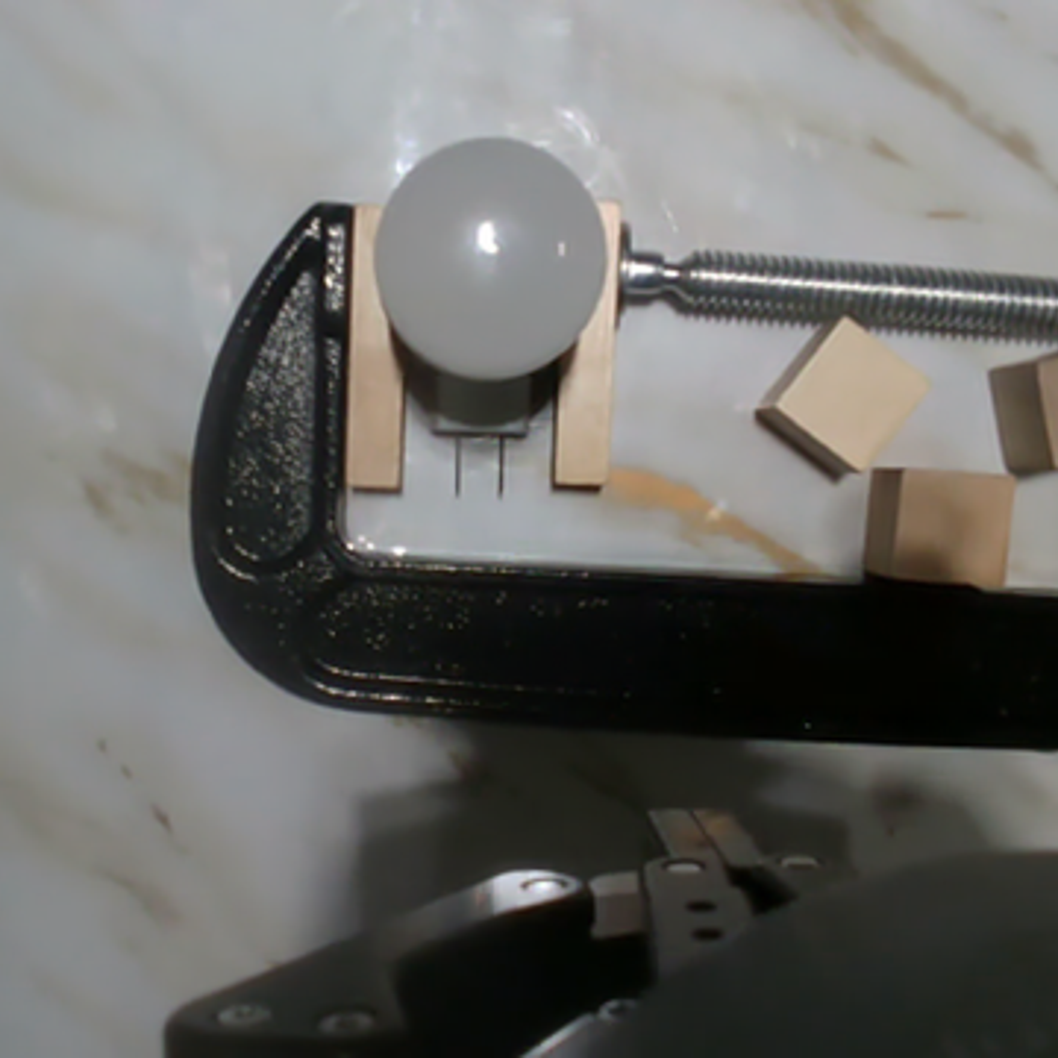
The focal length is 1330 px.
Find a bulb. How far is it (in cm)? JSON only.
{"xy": [489, 239], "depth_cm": 26.9}
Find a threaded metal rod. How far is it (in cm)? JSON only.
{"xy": [912, 298], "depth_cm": 36.0}
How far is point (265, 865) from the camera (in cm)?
39.1
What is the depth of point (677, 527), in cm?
38.3
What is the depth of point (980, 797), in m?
0.388
